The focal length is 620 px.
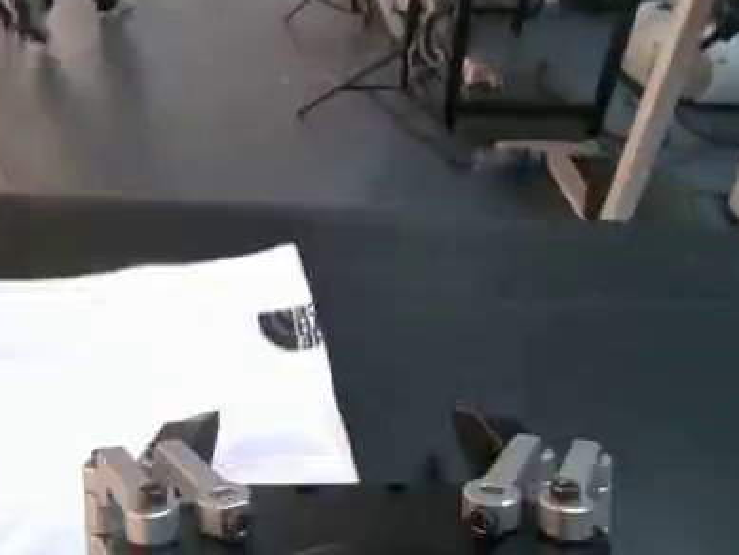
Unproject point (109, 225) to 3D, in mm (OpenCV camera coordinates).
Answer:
(-143, -29, 327)

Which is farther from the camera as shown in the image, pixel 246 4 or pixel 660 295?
pixel 246 4

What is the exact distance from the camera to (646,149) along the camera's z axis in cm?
151.5

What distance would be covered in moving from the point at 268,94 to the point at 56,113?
81.1 cm

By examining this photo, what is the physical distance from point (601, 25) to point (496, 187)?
5.775 ft

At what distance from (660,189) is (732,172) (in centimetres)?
29.9

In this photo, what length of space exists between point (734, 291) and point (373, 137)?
1.877 meters

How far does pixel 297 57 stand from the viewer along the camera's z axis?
105.88 inches

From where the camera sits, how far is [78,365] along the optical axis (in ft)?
0.822

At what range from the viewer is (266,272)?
304 millimetres

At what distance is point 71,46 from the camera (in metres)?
2.718

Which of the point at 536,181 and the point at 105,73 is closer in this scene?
the point at 536,181

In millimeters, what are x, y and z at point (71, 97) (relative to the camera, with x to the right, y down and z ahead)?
(-1178, -708, 2328)

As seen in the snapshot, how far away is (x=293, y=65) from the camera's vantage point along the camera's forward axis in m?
2.612

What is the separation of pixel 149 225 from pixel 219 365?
0.371 ft

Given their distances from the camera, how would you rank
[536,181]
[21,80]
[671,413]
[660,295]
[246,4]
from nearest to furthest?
[671,413] → [660,295] → [536,181] → [21,80] → [246,4]

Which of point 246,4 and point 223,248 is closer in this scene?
point 223,248

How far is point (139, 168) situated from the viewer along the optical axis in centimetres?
195.3

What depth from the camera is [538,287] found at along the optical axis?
0.309 metres

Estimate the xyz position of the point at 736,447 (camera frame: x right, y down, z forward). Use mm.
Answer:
(137, 64, 247)

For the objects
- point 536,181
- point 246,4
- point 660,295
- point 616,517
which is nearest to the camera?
point 616,517

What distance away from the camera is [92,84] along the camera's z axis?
2.427 metres

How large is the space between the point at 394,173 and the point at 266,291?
1.692 m
